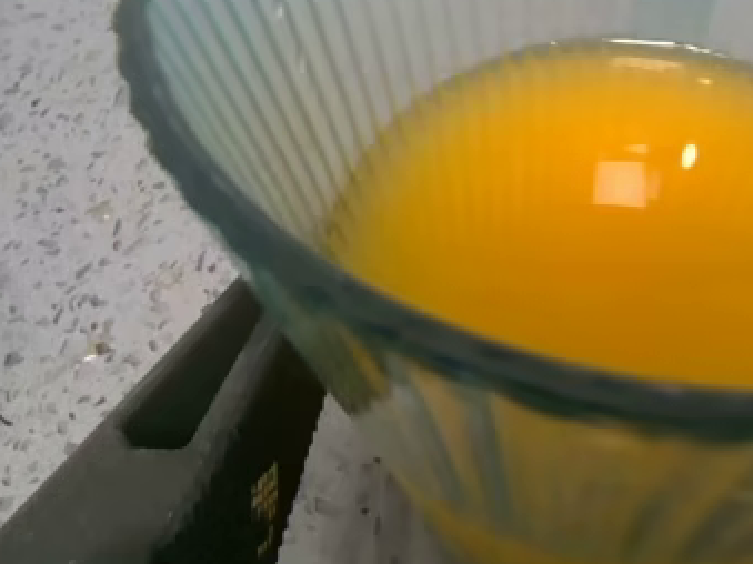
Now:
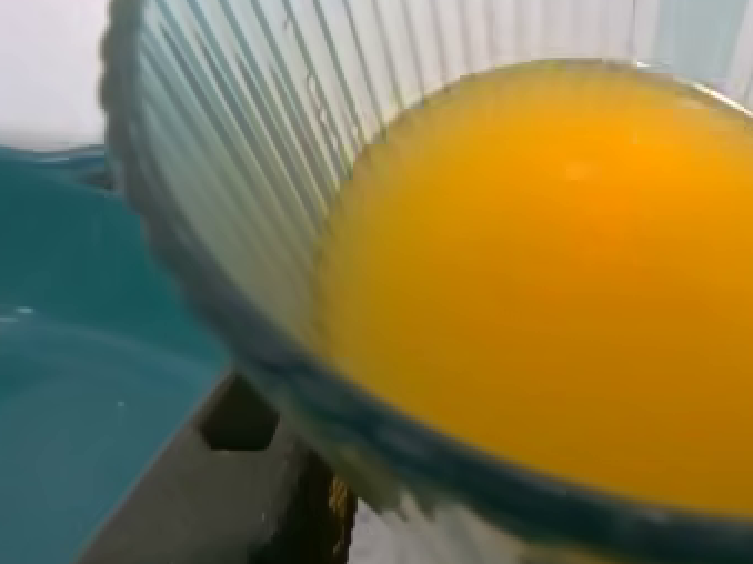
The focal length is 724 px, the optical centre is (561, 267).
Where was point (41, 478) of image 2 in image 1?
out of view
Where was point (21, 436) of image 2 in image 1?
out of view
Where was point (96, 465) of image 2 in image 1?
out of view
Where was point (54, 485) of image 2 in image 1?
out of view
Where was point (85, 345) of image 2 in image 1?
out of view
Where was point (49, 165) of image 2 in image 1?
out of view
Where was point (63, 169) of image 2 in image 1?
out of view
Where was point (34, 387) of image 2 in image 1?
out of view
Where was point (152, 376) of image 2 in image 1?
out of view
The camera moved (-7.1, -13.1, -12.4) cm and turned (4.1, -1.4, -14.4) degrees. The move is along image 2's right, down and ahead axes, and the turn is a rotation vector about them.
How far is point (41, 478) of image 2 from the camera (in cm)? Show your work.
Match in image 1: out of view, so can't triangulate
Depth ≈ 27.4 cm
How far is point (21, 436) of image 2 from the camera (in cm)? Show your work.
Match in image 1: out of view, so can't triangulate
Depth ≈ 28.2 cm
